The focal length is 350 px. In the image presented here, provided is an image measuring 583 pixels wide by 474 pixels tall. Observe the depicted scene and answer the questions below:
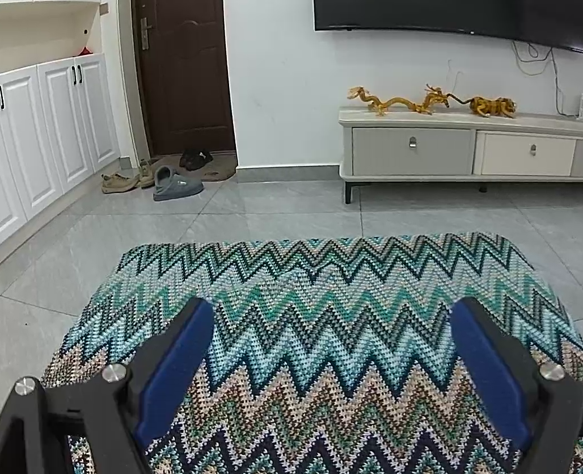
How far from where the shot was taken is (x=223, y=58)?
7.225 ft

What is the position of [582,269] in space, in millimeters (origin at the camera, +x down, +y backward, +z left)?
(161, -1006, -1120)

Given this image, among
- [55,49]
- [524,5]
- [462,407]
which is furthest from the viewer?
[55,49]

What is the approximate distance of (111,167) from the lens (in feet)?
7.84

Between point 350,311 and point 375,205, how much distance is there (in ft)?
4.35

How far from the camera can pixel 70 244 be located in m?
1.57

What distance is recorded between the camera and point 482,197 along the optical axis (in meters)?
1.61

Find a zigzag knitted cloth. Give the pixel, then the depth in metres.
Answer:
(327, 277), 0.431 metres

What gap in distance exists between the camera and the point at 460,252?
1.442 feet

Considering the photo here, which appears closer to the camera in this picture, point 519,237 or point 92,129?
point 519,237

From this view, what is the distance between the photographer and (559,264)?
3.478ft

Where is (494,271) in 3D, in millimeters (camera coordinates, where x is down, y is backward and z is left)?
(49, -396, -260)

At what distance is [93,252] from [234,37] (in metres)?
1.30

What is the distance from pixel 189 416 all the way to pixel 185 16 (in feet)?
8.56

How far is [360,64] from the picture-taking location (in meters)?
1.57

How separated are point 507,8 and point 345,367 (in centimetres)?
186.9

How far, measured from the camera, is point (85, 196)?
6.920 ft

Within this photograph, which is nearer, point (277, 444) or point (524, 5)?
point (277, 444)
